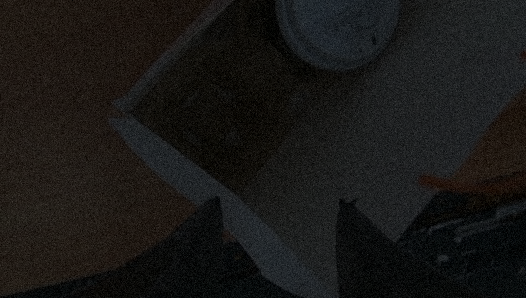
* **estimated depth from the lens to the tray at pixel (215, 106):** 42 cm
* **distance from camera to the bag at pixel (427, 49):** 29 cm
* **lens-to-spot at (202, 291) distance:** 11 cm
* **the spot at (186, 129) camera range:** 42 cm
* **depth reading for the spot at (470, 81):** 22 cm
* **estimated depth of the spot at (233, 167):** 42 cm
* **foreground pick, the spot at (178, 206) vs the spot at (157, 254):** the spot at (157, 254)
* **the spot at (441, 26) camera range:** 29 cm
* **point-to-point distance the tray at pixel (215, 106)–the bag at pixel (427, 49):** 19 cm
